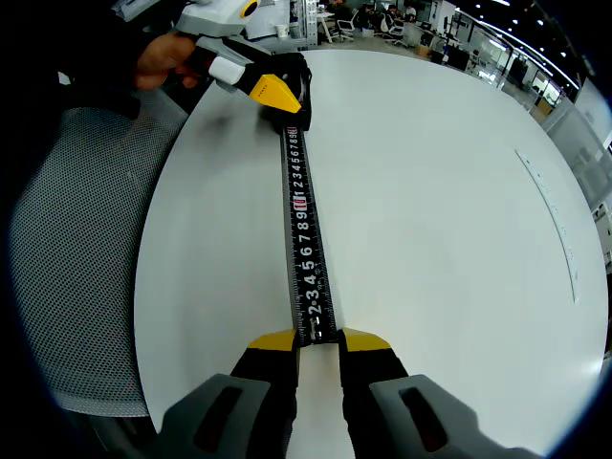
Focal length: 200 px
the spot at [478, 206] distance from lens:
0.164m
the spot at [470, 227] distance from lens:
0.154m
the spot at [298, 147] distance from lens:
0.184m
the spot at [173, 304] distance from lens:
0.136m
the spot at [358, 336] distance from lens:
0.094m
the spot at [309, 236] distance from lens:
0.141m
